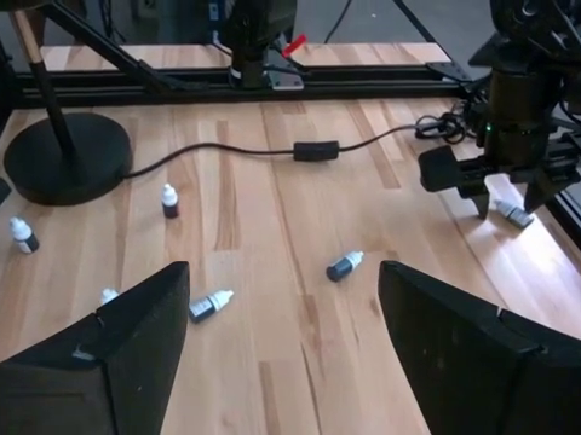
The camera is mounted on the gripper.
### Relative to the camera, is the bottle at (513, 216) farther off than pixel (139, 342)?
Yes

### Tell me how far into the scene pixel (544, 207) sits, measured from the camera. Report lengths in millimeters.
Along the camera's viewing axis, pixel (544, 207) is 548 mm out.

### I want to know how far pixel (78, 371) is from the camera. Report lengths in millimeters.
The camera sees pixel (78, 371) at a depth of 50 mm.

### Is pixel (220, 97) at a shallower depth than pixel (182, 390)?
No

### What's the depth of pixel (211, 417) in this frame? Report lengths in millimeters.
Seen from the camera, pixel (211, 417) lies at a depth of 330 mm.

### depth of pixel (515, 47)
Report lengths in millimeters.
Pixel (515, 47) sits 379 mm from the camera.

